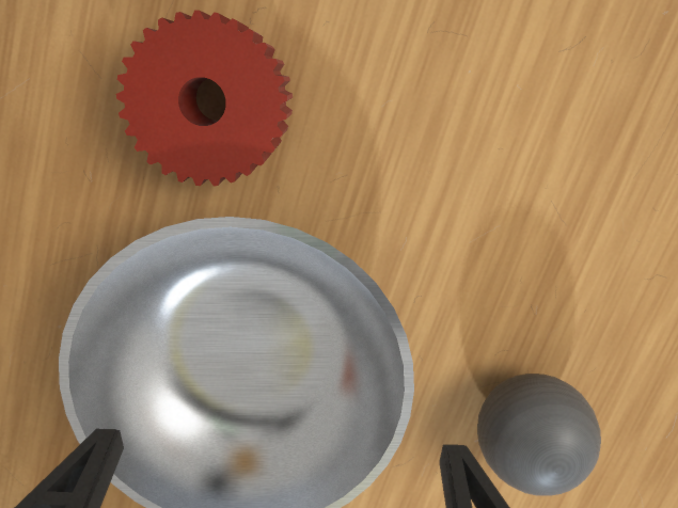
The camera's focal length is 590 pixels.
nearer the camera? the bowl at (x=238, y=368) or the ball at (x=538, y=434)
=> The ball.
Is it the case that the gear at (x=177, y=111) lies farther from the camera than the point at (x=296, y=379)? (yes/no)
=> No.
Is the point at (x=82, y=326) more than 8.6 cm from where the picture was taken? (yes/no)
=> Yes.
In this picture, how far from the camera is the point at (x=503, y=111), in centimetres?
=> Approximately 18.9 cm.
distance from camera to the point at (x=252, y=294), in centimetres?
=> Approximately 20.2 cm.
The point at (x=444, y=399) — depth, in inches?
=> Approximately 8.6 in.
